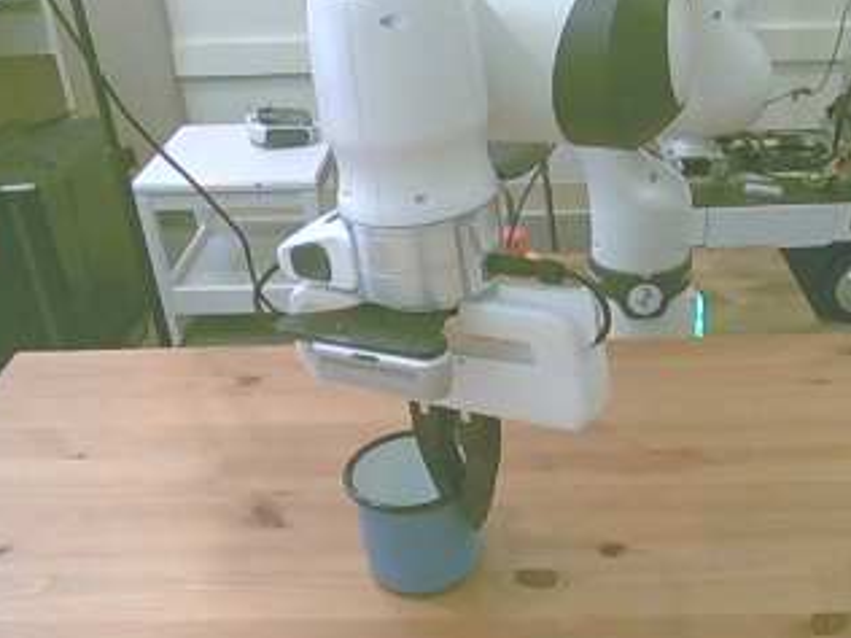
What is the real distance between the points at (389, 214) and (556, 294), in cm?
9.8
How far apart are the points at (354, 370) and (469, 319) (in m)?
0.103
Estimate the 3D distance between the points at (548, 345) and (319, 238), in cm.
14.3
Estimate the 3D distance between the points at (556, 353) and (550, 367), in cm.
1.0
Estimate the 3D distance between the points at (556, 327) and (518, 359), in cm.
3.5
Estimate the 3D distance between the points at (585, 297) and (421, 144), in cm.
11.6
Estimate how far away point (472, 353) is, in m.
0.588
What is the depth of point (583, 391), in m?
0.569
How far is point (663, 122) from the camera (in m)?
0.560
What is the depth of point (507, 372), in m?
0.582
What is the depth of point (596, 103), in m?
0.539
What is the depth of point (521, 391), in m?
0.585
